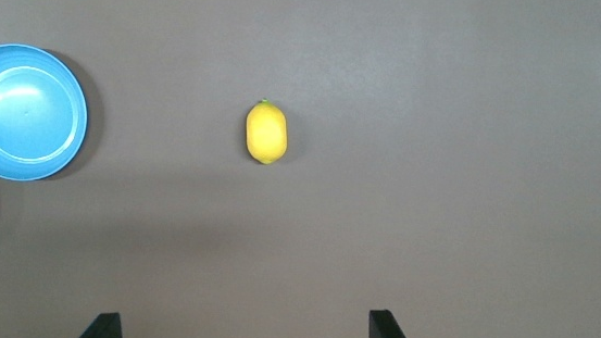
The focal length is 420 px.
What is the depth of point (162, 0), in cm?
61.3
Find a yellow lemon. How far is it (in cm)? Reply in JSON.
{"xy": [265, 117], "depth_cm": 58.3}
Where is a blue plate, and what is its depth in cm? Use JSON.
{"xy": [16, 102], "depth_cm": 61.8}
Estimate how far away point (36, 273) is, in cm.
65.8
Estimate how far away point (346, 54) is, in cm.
62.7
